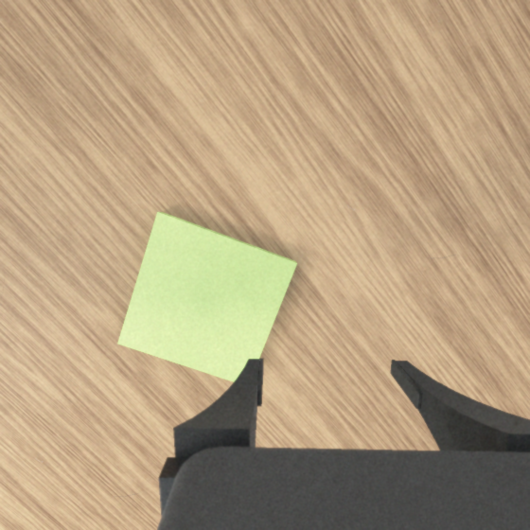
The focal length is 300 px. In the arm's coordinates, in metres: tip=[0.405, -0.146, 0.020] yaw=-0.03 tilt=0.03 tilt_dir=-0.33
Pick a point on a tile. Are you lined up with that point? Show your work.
Tile: pixel (204, 298)
Spot straight below the gripper: (305, 313)
Error right in the picture: about -0.057 m
Error up in the picture: about 0.011 m
Picture right, in the arm's axes = (cos(yaw), sin(yaw)) = (cos(-0.03), sin(-0.03)) = (1.000, -0.030)
Picture up, in the arm's axes = (-sin(yaw), cos(yaw)) = (0.030, 1.000)
Move = error right * picture right + error up * picture up = -0.057 * (1.000, -0.030) + 0.011 * (0.030, 1.000) = (-0.057, 0.013) m
New position = tip + move = (0.405, -0.146) + (-0.057, 0.013) = (0.348, -0.133) m
Length of the move = sqrt((-0.057)^2 + 0.013^2) = 0.058 m
Lined up (within 0.02 m)? 0.058 >= 0.02, so no
